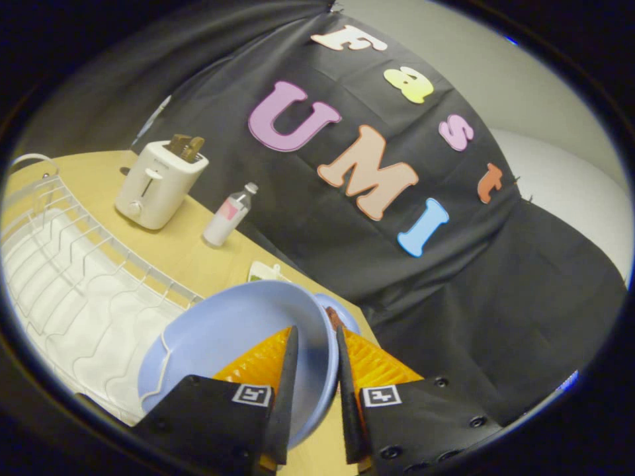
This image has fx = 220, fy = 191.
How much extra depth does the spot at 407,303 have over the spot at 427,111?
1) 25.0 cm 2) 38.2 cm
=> 1
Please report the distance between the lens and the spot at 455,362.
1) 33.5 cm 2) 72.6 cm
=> 2
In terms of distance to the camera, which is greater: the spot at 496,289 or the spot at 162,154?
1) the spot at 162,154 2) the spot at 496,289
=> 2
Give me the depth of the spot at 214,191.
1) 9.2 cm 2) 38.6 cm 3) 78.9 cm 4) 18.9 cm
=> 3
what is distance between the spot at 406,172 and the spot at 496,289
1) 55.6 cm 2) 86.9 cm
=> 2
